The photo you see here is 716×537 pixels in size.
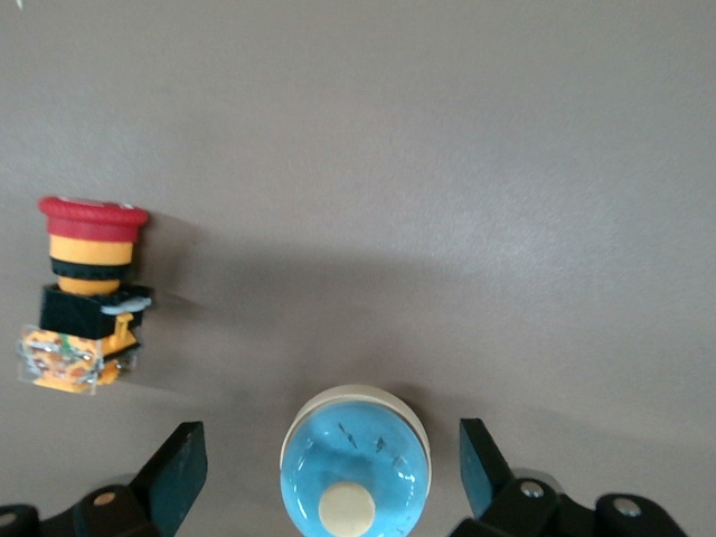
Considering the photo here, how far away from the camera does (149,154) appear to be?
19.4 centimetres

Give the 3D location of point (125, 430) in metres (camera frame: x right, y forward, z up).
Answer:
(-0.109, 0.200, -0.075)

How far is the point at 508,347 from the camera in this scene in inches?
7.24

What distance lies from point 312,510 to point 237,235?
0.379ft

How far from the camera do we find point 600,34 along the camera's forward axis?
0.176 m

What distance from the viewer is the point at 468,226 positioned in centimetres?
18.3

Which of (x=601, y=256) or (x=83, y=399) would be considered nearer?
(x=601, y=256)

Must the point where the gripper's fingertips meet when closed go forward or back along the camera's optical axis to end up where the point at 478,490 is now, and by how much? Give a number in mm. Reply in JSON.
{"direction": "back", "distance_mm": 39}

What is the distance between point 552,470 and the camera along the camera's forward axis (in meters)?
0.185

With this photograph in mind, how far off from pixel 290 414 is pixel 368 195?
10.3cm

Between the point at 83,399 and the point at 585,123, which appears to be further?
the point at 83,399

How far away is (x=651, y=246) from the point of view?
177 millimetres

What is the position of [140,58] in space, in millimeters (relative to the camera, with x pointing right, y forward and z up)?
(-99, 193, 95)

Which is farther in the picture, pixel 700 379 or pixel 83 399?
pixel 83 399

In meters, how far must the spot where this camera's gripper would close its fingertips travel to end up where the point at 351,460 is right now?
0.014

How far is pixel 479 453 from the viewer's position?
0.123 m

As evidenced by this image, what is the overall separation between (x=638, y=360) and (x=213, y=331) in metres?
0.184

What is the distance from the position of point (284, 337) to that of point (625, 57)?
0.185 meters

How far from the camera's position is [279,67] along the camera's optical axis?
0.187 metres

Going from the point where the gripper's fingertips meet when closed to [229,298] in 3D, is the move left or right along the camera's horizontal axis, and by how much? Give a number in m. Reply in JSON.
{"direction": "left", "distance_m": 0.047}

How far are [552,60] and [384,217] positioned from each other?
9.5 cm

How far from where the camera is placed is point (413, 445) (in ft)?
0.547

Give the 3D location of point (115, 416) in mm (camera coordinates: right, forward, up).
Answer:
(-114, 200, -68)

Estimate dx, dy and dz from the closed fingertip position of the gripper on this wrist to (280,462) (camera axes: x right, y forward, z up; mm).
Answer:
(-23, 19, -22)

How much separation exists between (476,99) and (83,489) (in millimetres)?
252
